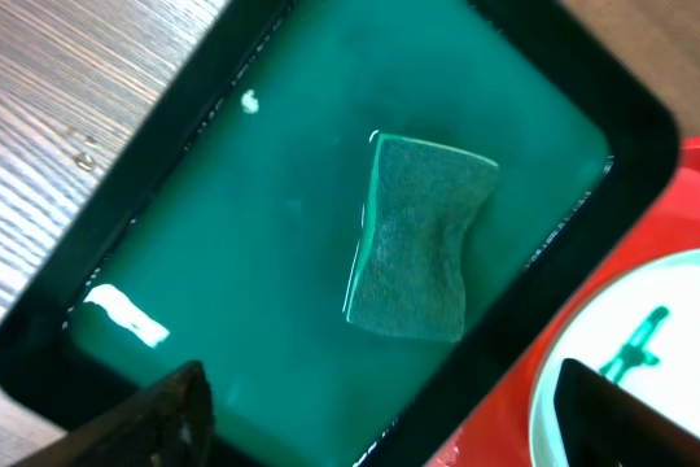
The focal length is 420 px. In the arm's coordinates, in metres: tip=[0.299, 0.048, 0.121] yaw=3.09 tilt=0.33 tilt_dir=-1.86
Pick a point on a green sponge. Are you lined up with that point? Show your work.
Green sponge: at (433, 180)
Going straight down, the gripper lands at: (364, 268)
Offset right in the image ~ 0.034 m
Offset up in the image ~ 0.045 m
Image right, in the arm's axes = (cos(yaw), sin(yaw)) = (cos(3.09), sin(3.09)) = (-0.999, 0.052)
Image up, in the arm's axes = (-sin(yaw), cos(yaw)) = (-0.052, -0.999)
Move = offset right * image right + offset up * image up = 0.034 * (-0.999, 0.052) + 0.045 * (-0.052, -0.999) = (-0.036, -0.043) m
Goal = tip + move = (0.299, 0.048) + (-0.036, -0.043) = (0.263, 0.005) m
Distance to move = sqrt((-0.036)**2 + (-0.043)**2) = 0.056 m
Lined up (within 0.02 m)? 0.056 >= 0.02, so no
